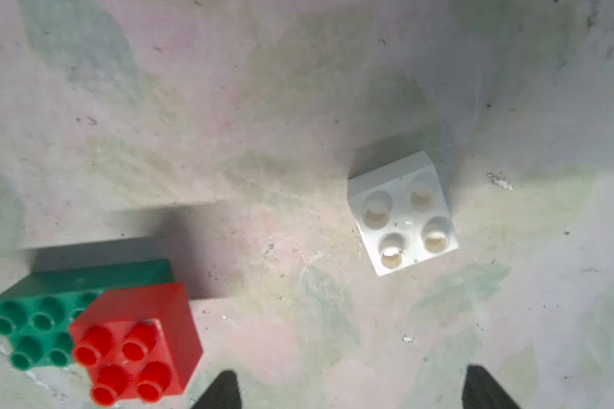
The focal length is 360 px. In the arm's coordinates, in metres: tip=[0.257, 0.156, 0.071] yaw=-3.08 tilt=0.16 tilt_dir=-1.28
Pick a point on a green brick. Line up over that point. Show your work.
Green brick: pixel (47, 298)
Spot straight below the gripper: (350, 259)
Error right in the image ~ -0.119 m
Error up in the image ~ -0.009 m
Image right, in the arm's axes = (cos(yaw), sin(yaw)) = (cos(-3.08), sin(-3.08)) = (-0.998, -0.062)
Image up, in the arm's axes = (-sin(yaw), cos(yaw)) = (0.062, -0.998)
Move = error right * image right + error up * image up = -0.119 * (-0.998, -0.062) + (-0.009) * (0.062, -0.998) = (0.118, 0.016) m
Target = tip + move = (0.257, 0.156) + (0.118, 0.016) = (0.375, 0.172) m
Length of the move = sqrt(0.118**2 + 0.016**2) = 0.119 m
Already lined up (within 0.02 m)? 0.119 >= 0.02, so no
